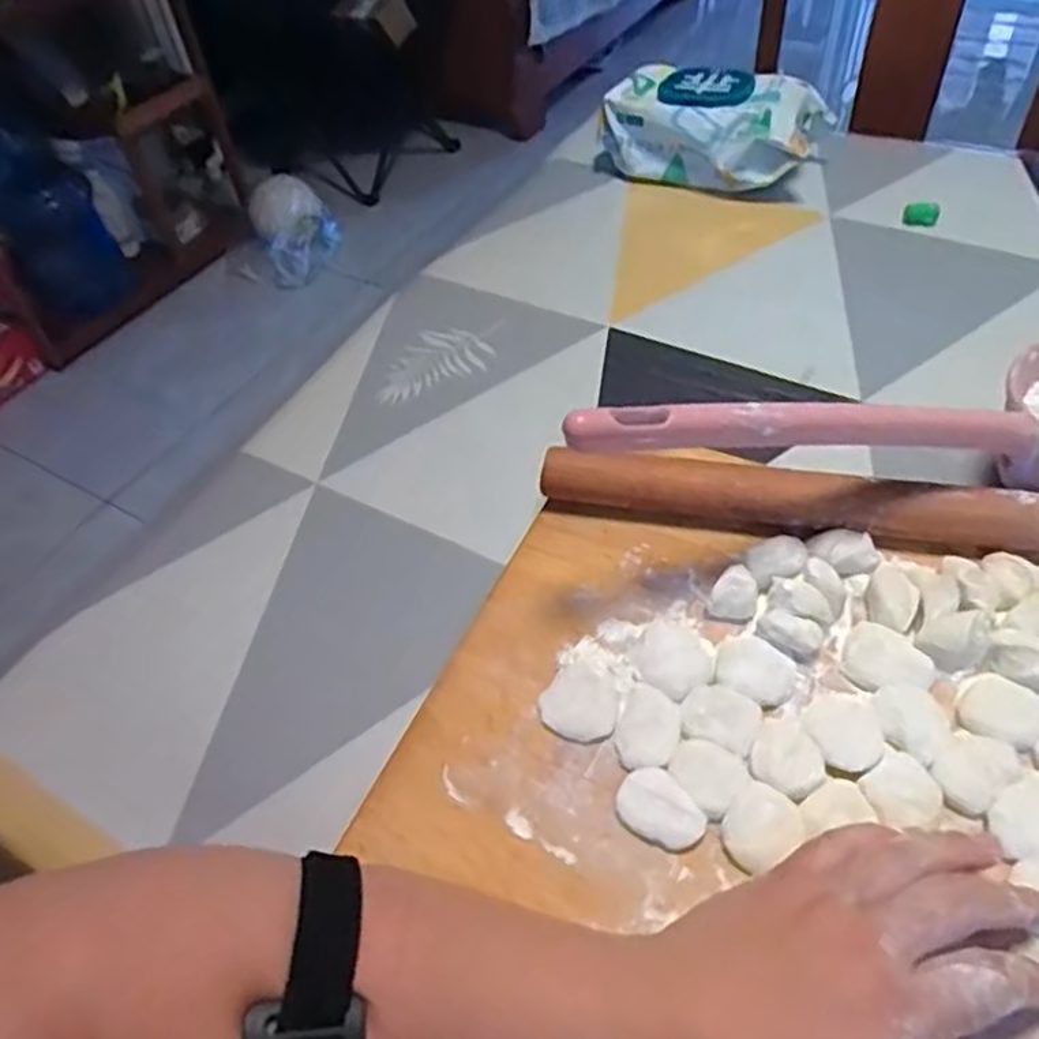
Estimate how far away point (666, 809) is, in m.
0.361
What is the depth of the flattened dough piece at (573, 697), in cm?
40.3
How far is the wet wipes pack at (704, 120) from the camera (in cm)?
75.7
